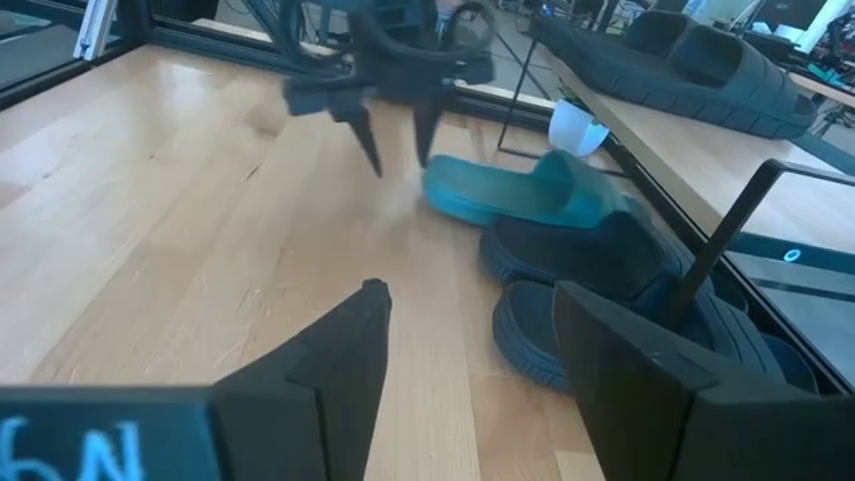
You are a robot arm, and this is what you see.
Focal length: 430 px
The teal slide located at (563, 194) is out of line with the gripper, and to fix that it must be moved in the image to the left.
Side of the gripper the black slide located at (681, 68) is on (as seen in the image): right
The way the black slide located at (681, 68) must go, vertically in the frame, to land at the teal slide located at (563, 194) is down.
